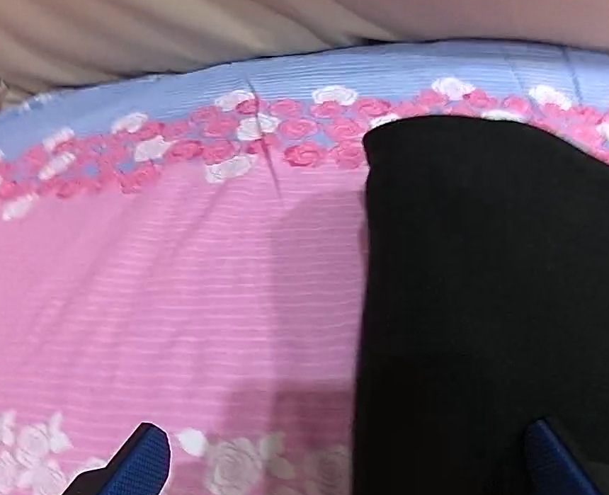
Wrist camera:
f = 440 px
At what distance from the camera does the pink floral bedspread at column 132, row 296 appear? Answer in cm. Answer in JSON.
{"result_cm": 22.9}
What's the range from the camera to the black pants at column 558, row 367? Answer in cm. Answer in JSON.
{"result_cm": 12.0}
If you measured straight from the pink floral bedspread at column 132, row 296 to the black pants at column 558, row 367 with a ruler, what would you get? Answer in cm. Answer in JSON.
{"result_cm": 20.8}
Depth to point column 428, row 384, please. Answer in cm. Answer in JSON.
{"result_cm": 12.6}
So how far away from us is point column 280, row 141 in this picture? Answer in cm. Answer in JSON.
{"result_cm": 31.8}
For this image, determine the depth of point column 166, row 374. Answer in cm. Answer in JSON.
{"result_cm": 19.1}
